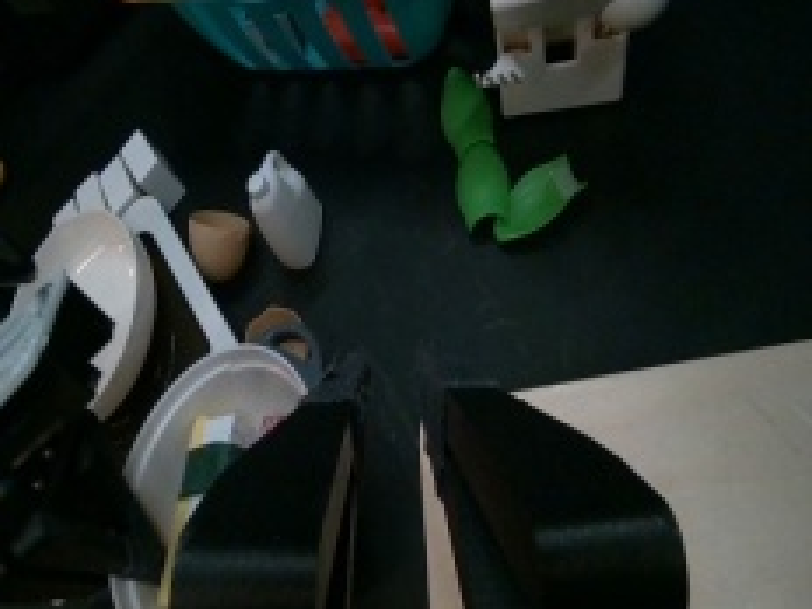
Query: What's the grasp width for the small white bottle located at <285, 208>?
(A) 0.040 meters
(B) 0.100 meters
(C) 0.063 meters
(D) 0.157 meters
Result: A
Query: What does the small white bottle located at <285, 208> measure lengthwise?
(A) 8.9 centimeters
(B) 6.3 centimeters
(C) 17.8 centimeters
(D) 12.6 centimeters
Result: B
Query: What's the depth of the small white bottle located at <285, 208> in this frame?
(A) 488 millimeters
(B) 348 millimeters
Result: B
